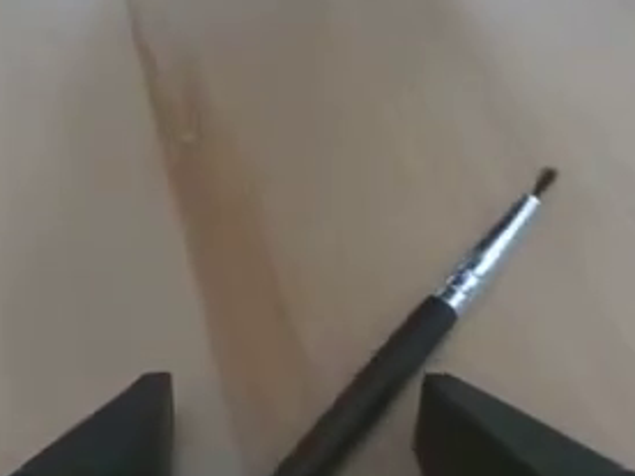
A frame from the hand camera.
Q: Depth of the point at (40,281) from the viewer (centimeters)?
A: 11.2
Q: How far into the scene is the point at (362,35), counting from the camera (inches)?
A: 5.8
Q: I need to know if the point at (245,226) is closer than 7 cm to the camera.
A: no
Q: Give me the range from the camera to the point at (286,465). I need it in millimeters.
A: 98
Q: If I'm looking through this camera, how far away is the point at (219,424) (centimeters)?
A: 10.2
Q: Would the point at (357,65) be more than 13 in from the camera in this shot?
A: no
